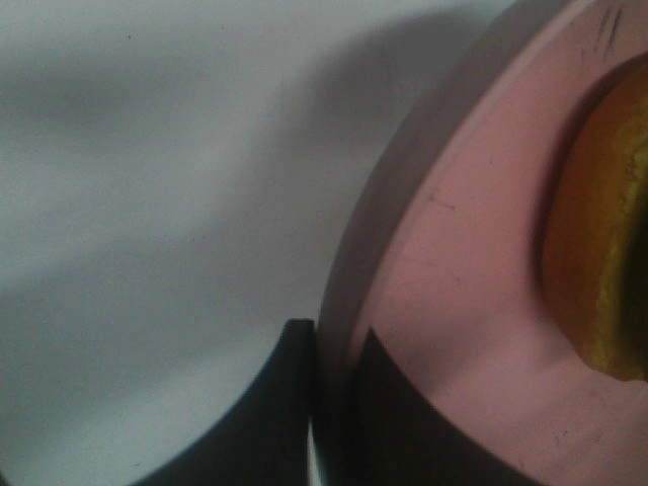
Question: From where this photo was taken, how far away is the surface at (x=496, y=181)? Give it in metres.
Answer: 0.124 m

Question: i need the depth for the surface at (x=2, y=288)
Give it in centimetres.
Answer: 15.5 cm

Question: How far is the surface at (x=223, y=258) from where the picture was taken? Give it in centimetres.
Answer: 18.5 cm

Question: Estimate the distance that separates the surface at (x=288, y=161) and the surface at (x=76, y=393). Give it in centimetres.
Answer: 11.1 cm

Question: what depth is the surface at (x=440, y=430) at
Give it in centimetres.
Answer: 7.2 cm

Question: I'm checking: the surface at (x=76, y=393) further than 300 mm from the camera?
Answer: no

